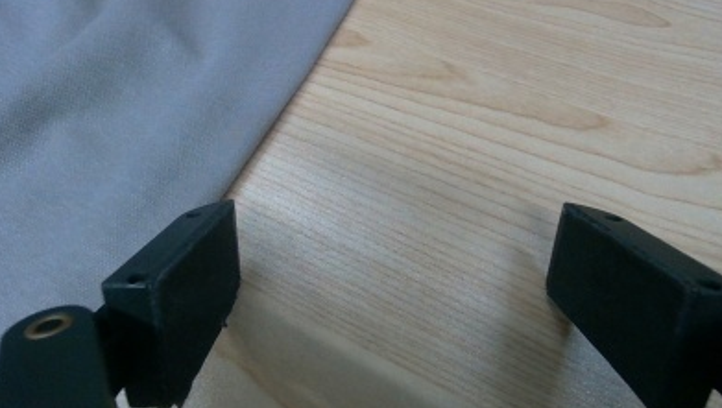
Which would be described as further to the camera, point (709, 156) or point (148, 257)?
point (709, 156)

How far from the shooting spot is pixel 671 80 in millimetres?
137

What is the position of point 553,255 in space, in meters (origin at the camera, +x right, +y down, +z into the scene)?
(0.045, 0.012, 0.094)

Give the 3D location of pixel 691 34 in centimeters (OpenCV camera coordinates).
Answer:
(12.0, -6.2, 14.7)

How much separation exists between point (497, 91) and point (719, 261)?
7.7 cm

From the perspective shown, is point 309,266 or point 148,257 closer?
point 148,257

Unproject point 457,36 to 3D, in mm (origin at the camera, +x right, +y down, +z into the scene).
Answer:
(35, -61, 147)

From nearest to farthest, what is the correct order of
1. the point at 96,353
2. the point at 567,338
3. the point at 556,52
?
the point at 96,353 → the point at 567,338 → the point at 556,52

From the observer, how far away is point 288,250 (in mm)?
108

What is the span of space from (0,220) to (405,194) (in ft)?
0.373

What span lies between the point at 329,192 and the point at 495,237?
4.8 cm

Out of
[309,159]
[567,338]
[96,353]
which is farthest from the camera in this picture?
[309,159]

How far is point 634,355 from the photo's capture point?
68 millimetres

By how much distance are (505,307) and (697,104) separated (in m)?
0.099

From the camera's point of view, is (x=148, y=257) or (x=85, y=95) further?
(x=85, y=95)

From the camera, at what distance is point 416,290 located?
10.2 cm

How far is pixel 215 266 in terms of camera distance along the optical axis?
7.8 cm

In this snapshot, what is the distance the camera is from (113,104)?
12.9cm

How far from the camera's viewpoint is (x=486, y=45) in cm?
14.4

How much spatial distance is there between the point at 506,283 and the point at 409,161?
0.144 ft

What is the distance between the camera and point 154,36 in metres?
0.145

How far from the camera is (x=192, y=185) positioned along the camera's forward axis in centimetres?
11.6

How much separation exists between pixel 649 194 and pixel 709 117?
40mm
